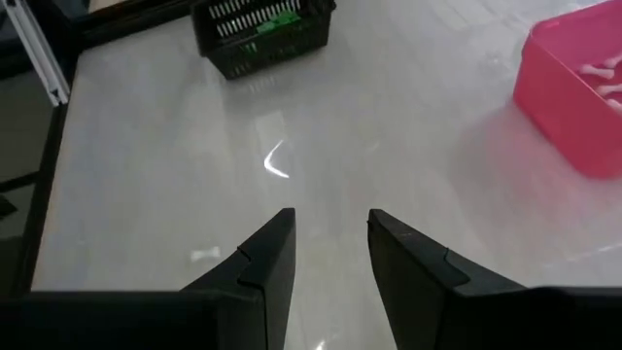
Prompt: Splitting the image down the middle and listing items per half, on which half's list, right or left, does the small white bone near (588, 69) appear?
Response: right

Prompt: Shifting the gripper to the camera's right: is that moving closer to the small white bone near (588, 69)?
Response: yes

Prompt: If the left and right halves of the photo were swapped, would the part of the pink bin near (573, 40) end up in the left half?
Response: yes

